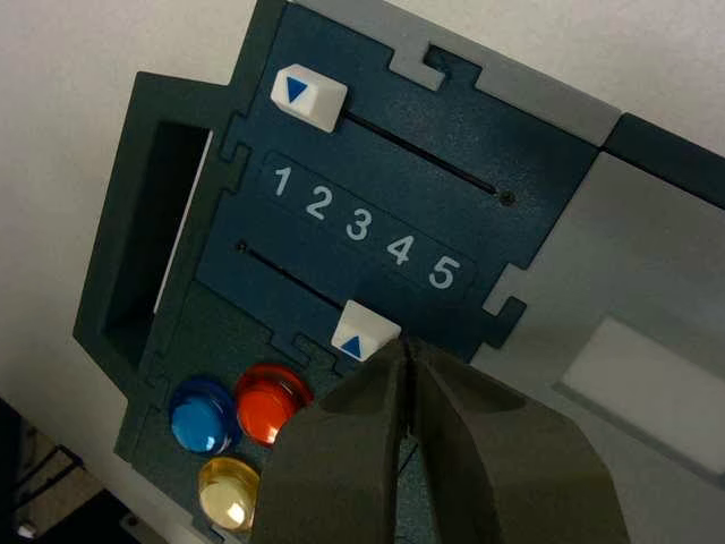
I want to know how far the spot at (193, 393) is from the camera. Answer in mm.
186 millimetres
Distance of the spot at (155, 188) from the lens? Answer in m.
0.185 metres
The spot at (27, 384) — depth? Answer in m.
0.375 metres
